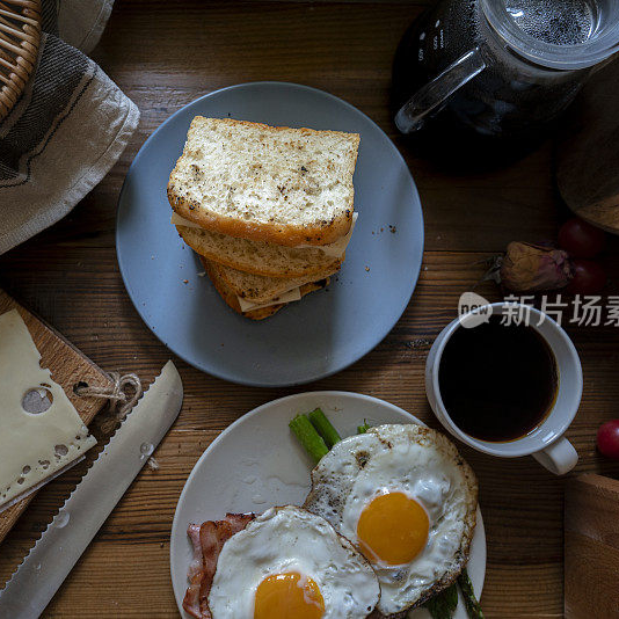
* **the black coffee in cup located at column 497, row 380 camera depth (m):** 0.461
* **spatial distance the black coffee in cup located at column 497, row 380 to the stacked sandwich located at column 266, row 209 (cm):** 19.8
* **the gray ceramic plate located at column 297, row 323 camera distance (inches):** 18.6
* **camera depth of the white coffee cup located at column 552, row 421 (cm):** 44.7
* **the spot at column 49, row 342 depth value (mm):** 474
